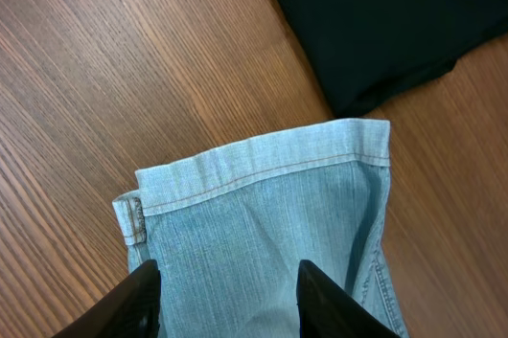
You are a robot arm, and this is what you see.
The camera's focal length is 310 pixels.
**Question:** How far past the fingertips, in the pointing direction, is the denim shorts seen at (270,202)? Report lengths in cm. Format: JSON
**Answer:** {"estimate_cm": 14.6}

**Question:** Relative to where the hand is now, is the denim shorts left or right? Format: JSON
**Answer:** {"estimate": "right"}

